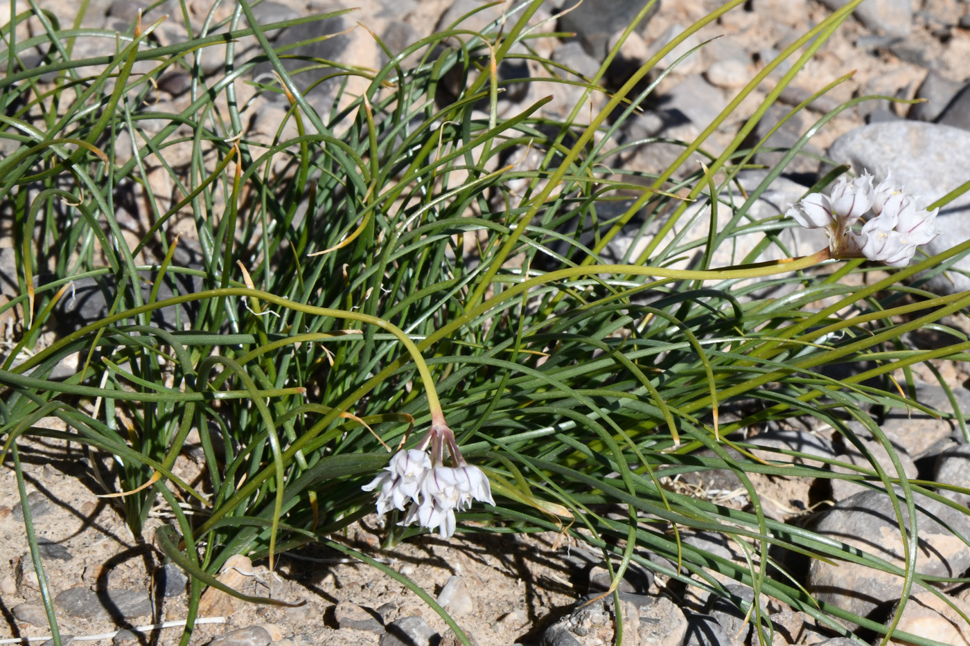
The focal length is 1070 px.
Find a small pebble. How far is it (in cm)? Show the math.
Pixel: (103, 602)
Opposite edges: (55, 602), (150, 604)
Size in pixels = √((150 − 55)² + (604 − 602)²) = 95 px
Physical size ≈ 2.4 cm
Depth = focal length × physical size / size in pixels = 1070 × 2.4 / 95 = 27.0 cm
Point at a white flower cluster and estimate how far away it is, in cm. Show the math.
Pixel: (879, 225)
Opposite edges: (792, 205), (935, 231)
Size in pixels = √((935 − 792)² + (231 − 205)²) = 145 px
Physical size ≈ 2.9 cm
Depth = focal length × physical size / size in pixels = 1070 × 2.9 / 145 = 21.4 cm
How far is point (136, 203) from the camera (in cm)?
39.2
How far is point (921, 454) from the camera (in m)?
0.347
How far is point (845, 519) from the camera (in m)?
0.301
